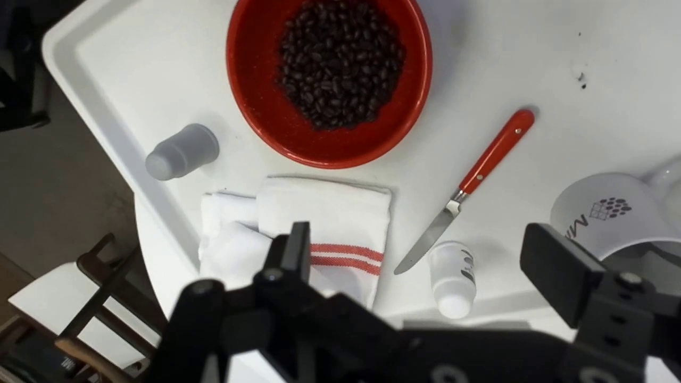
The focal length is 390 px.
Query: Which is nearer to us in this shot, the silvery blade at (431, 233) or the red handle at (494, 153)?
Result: red handle
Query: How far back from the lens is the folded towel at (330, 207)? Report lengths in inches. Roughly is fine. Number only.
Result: 16
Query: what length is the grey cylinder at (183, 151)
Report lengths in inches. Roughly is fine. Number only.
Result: 3
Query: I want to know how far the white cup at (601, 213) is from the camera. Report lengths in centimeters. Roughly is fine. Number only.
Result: 30
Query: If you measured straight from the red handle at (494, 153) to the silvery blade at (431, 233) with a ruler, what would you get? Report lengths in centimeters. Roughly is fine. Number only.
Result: 11
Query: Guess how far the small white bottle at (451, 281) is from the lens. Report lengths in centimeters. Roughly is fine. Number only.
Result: 36
